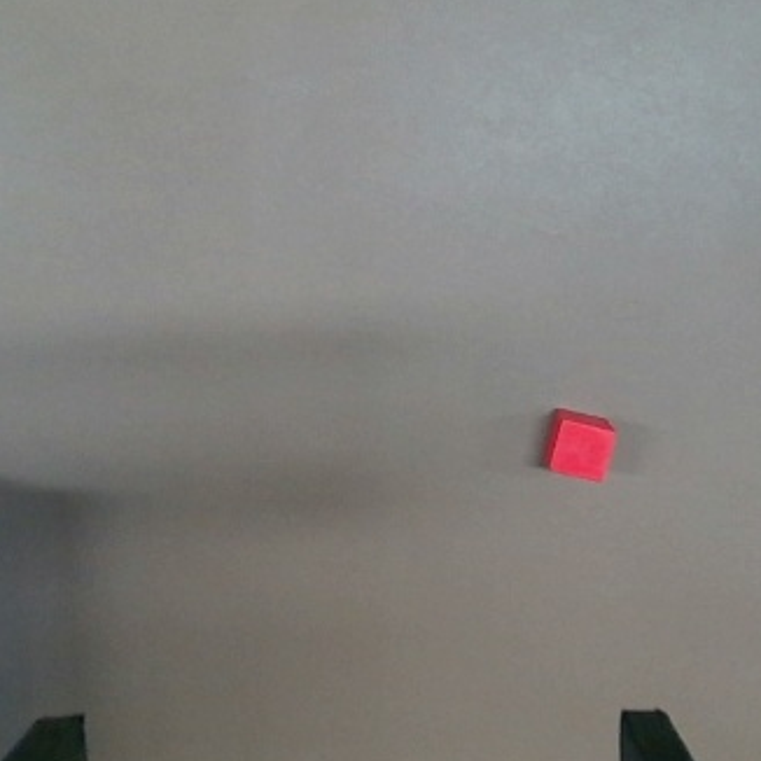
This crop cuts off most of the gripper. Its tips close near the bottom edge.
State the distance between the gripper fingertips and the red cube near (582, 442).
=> I'd put it at 16.8 inches.
